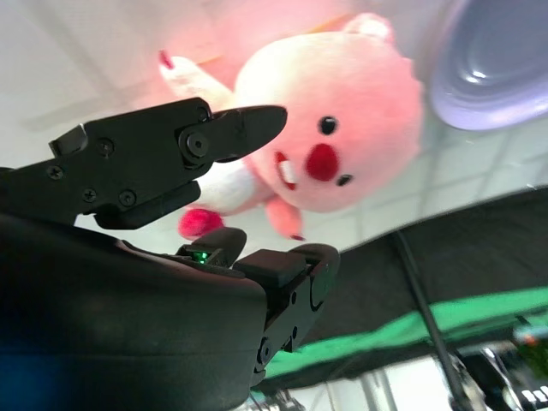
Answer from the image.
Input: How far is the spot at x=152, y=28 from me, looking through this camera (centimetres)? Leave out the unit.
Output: 19.7
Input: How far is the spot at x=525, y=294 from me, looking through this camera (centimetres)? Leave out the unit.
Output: 76.0
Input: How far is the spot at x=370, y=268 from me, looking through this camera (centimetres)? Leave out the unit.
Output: 77.1
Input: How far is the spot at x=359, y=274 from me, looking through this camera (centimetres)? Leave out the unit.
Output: 77.4
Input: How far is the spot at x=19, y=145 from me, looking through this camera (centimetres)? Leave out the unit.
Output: 24.3
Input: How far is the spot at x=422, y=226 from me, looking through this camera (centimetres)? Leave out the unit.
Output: 80.2
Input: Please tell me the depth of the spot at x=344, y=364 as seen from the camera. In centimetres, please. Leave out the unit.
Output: 96.3
